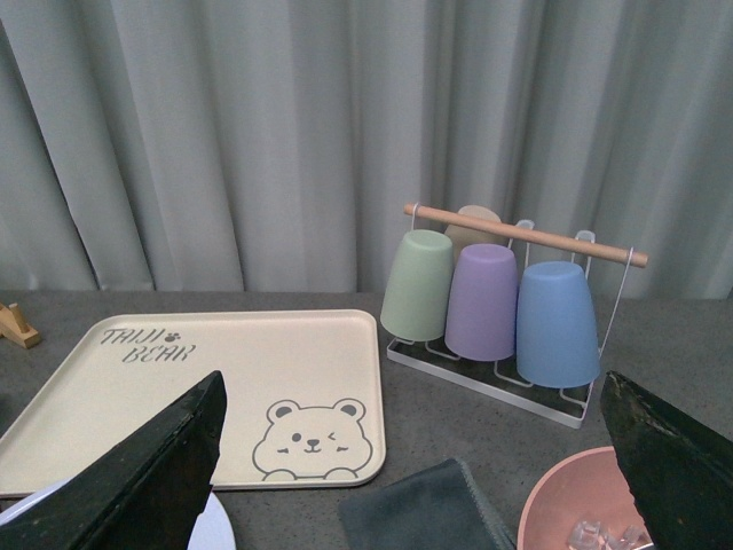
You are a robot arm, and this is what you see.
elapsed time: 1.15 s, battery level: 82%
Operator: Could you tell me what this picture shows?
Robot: A gripper reaches over a dark grey tabletop holding a cream tray with a bear drawing, a rack of upside-down pastel cups, a folded dark cloth, a pink bowl and part of a white round dish, with a grey curtain behind.
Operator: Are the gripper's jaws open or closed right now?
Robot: Open
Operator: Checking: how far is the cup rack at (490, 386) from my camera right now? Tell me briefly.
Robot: The camera is 50.2 cm from the cup rack at (490, 386).
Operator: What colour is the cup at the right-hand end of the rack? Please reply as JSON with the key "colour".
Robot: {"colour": "blue"}
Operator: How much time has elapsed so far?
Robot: 1.15 s
